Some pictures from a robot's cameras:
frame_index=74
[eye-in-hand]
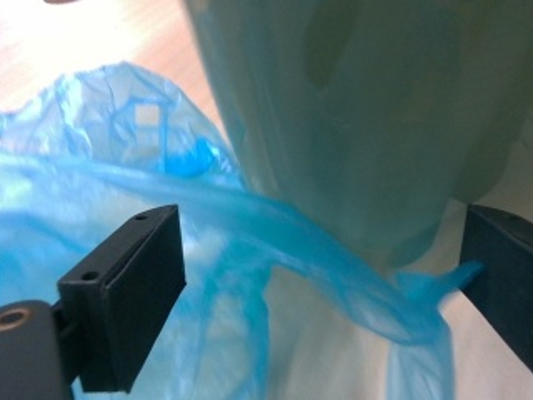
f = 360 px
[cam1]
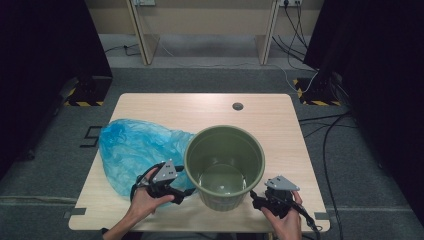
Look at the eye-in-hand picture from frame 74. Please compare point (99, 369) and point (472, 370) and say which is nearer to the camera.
point (99, 369)

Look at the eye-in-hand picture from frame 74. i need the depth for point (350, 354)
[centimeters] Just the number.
15.3

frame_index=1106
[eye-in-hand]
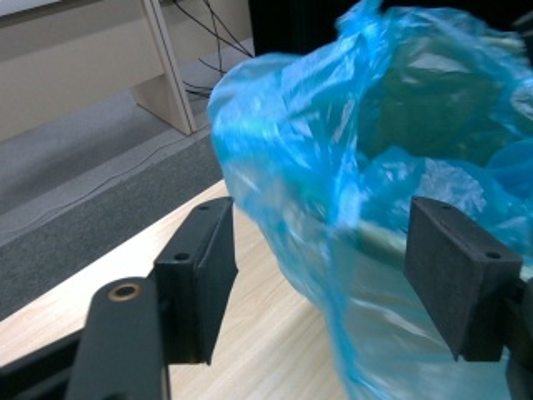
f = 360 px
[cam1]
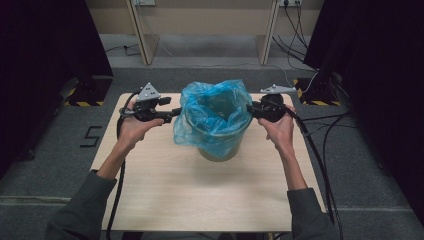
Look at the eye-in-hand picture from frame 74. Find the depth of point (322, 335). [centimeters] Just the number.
15.8

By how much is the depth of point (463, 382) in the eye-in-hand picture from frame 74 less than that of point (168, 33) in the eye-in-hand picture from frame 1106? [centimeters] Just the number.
136.3

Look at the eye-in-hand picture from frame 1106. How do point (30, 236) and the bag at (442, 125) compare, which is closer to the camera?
bag at (442, 125)

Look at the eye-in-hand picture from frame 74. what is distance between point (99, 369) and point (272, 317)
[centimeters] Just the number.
10.2

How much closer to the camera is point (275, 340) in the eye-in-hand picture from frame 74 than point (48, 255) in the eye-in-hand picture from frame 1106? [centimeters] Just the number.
115.8

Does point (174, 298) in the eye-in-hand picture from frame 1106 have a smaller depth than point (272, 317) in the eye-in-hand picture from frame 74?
yes

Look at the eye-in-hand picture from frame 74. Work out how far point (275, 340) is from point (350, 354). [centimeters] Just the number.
3.3

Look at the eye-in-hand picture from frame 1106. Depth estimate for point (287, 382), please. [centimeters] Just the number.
28.9

